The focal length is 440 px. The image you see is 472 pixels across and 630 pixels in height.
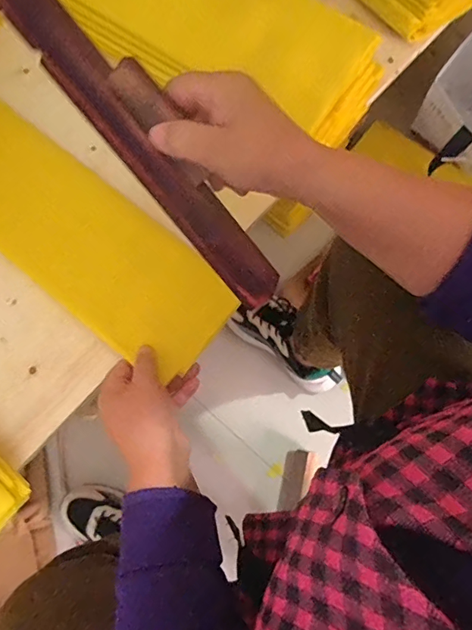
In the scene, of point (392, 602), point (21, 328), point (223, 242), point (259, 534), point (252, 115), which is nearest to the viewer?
point (392, 602)

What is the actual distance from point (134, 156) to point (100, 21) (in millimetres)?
274

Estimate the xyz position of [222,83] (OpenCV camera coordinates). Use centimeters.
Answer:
(-0.8, -14.6, 27.9)

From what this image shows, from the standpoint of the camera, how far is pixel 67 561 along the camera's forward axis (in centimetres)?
41.9

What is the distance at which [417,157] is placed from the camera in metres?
0.85

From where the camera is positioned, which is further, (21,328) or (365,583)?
(21,328)

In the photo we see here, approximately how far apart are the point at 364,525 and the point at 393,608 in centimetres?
3.0

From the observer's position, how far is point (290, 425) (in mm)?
810

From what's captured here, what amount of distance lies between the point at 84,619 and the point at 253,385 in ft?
1.62

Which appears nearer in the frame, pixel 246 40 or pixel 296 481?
pixel 246 40

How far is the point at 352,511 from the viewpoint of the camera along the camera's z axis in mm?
204

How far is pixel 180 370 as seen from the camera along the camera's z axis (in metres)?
0.41

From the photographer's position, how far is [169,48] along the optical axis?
490 millimetres

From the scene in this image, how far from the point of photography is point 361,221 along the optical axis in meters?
0.31

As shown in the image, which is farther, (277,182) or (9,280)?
(9,280)

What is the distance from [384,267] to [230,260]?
0.12 metres

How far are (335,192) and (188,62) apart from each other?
29.6 centimetres

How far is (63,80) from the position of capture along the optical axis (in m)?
0.28

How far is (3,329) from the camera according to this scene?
1.420 feet

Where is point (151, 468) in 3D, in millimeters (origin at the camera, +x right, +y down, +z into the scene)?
(-63, 114, 325)

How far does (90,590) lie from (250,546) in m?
0.17

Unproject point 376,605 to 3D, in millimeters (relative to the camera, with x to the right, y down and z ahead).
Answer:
(57, 117, 179)

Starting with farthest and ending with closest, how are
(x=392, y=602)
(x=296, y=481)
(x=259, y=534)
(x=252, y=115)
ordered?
(x=296, y=481) > (x=259, y=534) > (x=252, y=115) > (x=392, y=602)
